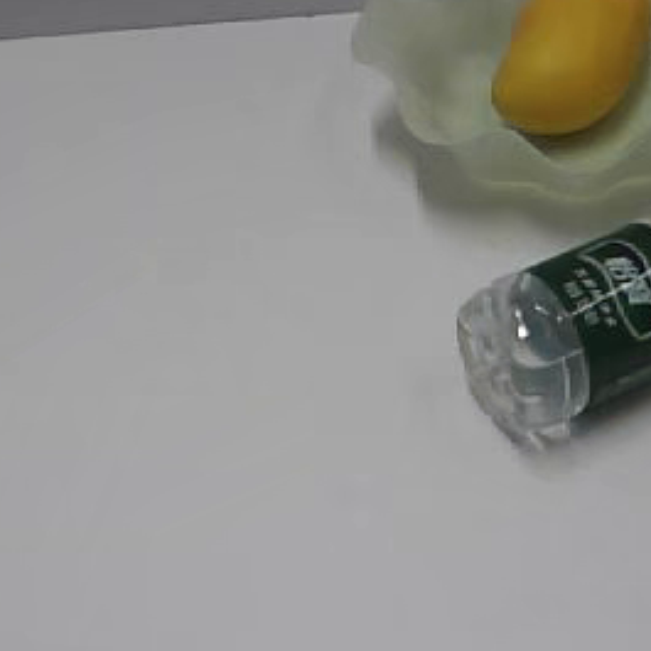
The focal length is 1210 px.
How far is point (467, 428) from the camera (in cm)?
47.0
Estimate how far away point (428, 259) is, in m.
0.539
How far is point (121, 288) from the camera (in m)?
0.535
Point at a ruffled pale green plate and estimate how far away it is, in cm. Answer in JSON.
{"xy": [436, 20], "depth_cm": 61.3}
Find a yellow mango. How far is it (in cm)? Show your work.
Position in the image: (573, 60)
Edge pixels: (514, 26), (635, 73)
Size in pixels = √((635 − 514)² + (73 − 26)²) = 130 px
True size ≈ 6.3 cm
Depth = focal length × true size ÷ size in pixels = 1210 × 6.3 ÷ 130 = 58.6 cm
